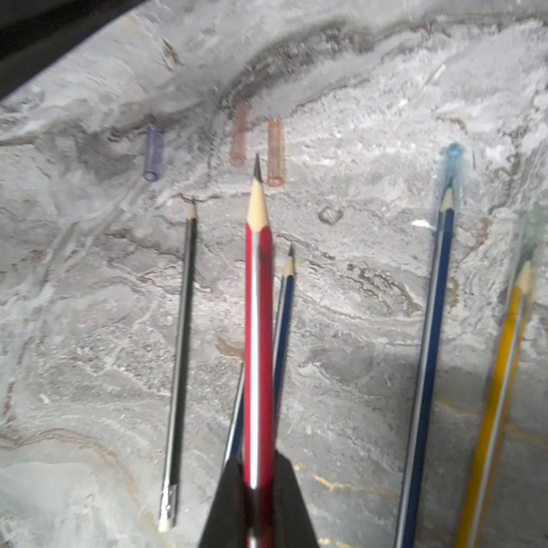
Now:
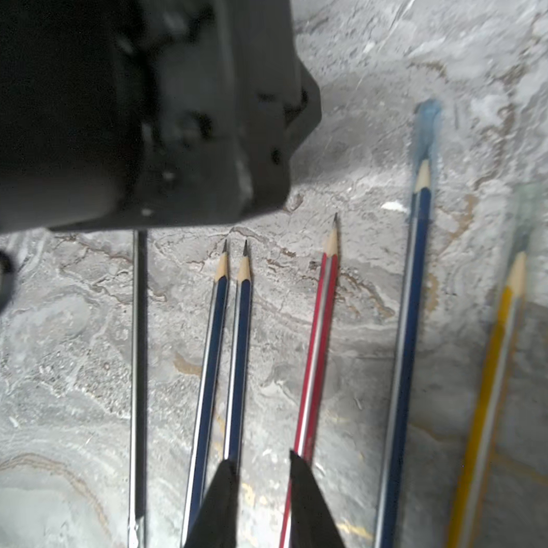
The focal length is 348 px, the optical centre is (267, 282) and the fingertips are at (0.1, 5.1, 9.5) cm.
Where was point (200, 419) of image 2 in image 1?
[241, 393]
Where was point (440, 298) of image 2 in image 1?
[460, 296]
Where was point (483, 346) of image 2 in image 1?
[496, 335]
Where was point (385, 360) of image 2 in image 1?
[412, 346]
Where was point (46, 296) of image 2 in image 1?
[91, 284]
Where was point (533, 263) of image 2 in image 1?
[537, 272]
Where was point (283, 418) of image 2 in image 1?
[318, 394]
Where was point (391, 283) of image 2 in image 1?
[419, 284]
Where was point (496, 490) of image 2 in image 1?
[508, 454]
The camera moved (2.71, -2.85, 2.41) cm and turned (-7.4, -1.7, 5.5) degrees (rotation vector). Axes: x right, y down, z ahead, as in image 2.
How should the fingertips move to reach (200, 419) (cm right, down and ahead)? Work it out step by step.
Same point in image 1: (241, 393)
Lens distortion: small
With the camera's turn undone = (241, 393) rotated by (7.4, 1.7, -5.5) degrees = (260, 347)
Disparity in y = 347 - 419 = -72 px
Pixels from centre = 347 - 282 = 65 px
Depth = (focal length × move down - pixels from centre × move ahead) / disparity = (348 × (-2.85) - 65 × 2.41) / (-72) = (-991.8 - 156.65) / (-72) = -1148.45 / (-72) = 16.0 cm
Right of the camera ≈ -3.1 cm
Down from the camera ≈ 5.9 cm
Offset = (right, down, depth) - fingertips = (-3.1, 5.9, 16.0) - (0.1, 5.1, 9.5) = (-3.2, 0.8, 6.5) cm
Between the fingers? no
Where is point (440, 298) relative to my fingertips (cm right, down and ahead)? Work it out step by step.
Same point in image 1: (460, 296)
Lens distortion: small
With the camera's turn undone = (460, 296) rotated by (7.4, 1.7, -5.5) degrees = (473, 231)
Disparity in y = 231 - 298 = -67 px
Pixels from centre = 231 - 282 = -51 px
Depth = (focal length × move down - pixels from centre × move ahead) / disparity = (348 × (-2.85) - (-51) × 2.41) / (-67) = (-991.8 - (-122.91)) / (-67) = -868.89 / (-67) = 13.0 cm
Right of the camera = (x - centre x) × depth / focal length = (440 - 267) × 13.0 / 348 = 6.5 cm
Down from the camera = (y - centre y) × depth / focal length = (298 - 282) × 13.0 / 348 = 0.6 cm
Offset = (right, down, depth) - fingertips = (6.5, 0.6, 13.0) - (0.1, 5.1, 9.5) = (6.4, -4.5, 3.5) cm
Between the fingers? no
